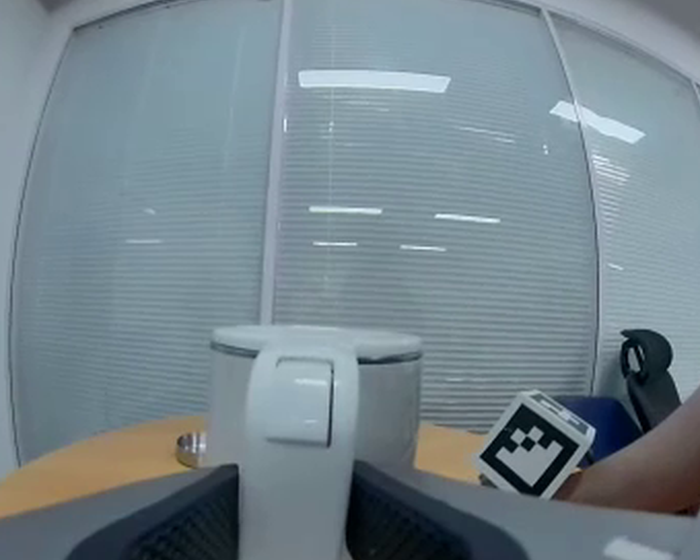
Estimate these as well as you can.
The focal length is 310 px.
Camera distance of the spot at pixel [499, 215]? Give it in metres. Use a full sentence.
=> The spot at pixel [499, 215] lies at roughly 0.979 m from the camera.
Find the distance between the spot at pixel [118, 423] and the camera. Give it in metres. Use a full sentence.
=> From where the picture was taken, the spot at pixel [118, 423] is about 0.790 m away.
I'd like the distance from the camera to the spot at pixel [528, 293]. Give it in metres. Use a full sentence.
=> The distance from the camera to the spot at pixel [528, 293] is 0.953 m.
Camera distance of the spot at pixel [361, 237]? Give it in metres. Use a full sentence.
=> Judging by eye, the spot at pixel [361, 237] is 0.936 m from the camera.
What depth does the camera see the spot at pixel [324, 235] at? Give it in metres. Use a full sentence.
=> The z-distance from the camera to the spot at pixel [324, 235] is 0.929 m.
Along the viewing direction, how far away is the spot at pixel [248, 153]? Give it in metres. Use a full sentence.
=> The range from the camera to the spot at pixel [248, 153] is 0.945 m.
Find the real distance, not the image one, between the spot at pixel [361, 237] and the spot at pixel [324, 235]. Give it in metres. Use a full sentence.
=> The straight-line distance between the spot at pixel [361, 237] and the spot at pixel [324, 235] is 0.110 m.
